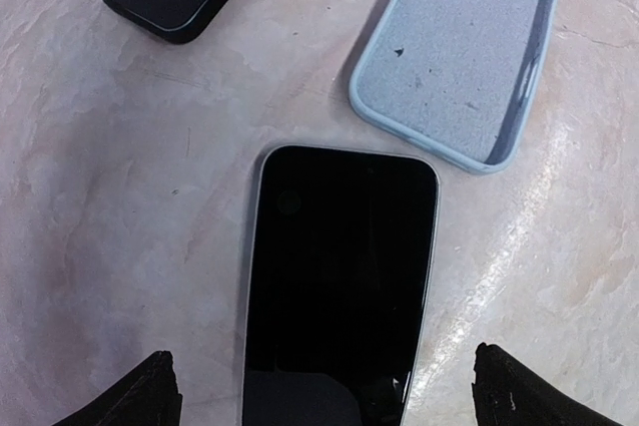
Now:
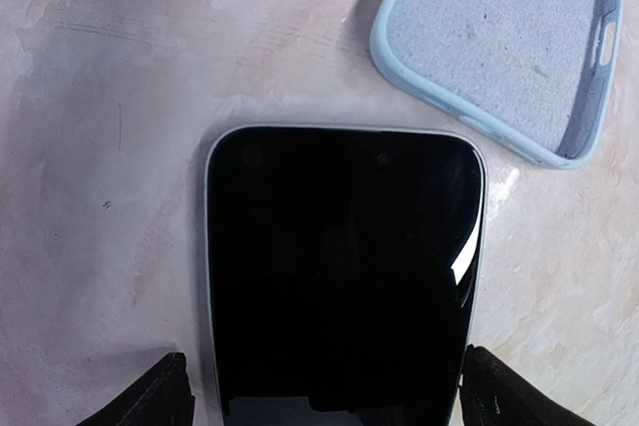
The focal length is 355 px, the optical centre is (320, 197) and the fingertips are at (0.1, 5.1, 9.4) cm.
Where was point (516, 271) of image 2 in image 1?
[457, 249]
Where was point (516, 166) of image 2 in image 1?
[455, 173]
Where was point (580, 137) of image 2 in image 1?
[505, 151]
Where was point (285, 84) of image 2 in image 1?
[296, 120]
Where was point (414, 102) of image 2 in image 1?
[378, 131]
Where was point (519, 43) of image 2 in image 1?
[456, 87]
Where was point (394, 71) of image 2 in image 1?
[362, 111]
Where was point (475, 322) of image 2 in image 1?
[429, 289]
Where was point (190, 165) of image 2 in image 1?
[234, 168]
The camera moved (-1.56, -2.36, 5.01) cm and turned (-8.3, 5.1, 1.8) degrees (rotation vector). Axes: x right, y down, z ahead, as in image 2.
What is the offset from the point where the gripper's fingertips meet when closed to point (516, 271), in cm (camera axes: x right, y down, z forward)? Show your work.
Same point in image 1: (457, 249)
Lens distortion: too large to triangulate
Depth by eye ~ 9.8 cm
Right of the camera ~ 6.1 cm
Down from the camera ~ 2.3 cm
Offset = (right, down, depth) - fingertips = (6.1, 2.3, 9.8) - (0.1, 5.1, 9.4) = (6.0, -2.8, 0.4) cm
Would the fingertips close on that exact spot? no
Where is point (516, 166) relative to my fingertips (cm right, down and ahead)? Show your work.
Same point in image 1: (455, 173)
Lens distortion: too large to triangulate
Depth by eye ~ 9.5 cm
Right of the camera ~ 5.9 cm
Down from the camera ~ -0.9 cm
Offset = (right, down, depth) - fingertips = (5.9, -0.9, 9.5) - (0.1, 5.1, 9.4) = (5.8, -6.0, 0.1) cm
Would the fingertips close on that exact spot? no
